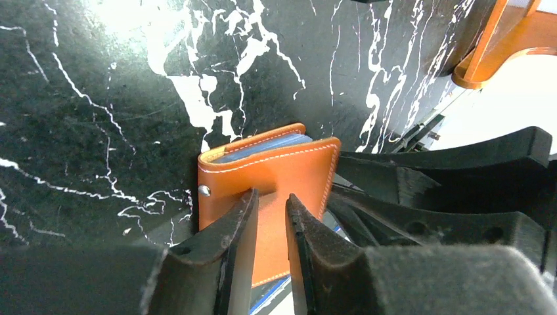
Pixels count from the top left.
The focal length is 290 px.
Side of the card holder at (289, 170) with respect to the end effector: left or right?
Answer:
Right for the card holder at (289, 170).
